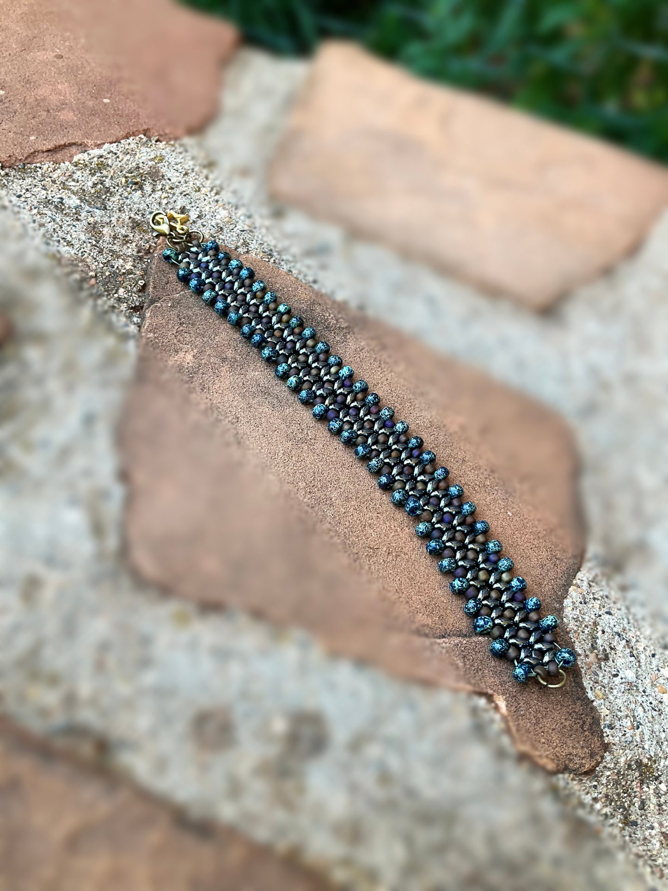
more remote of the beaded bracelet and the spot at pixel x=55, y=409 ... the beaded bracelet
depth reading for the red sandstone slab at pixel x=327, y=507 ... 30.7 centimeters
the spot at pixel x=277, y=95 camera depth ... 39.3 centimeters
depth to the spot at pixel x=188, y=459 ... 28.1 centimeters
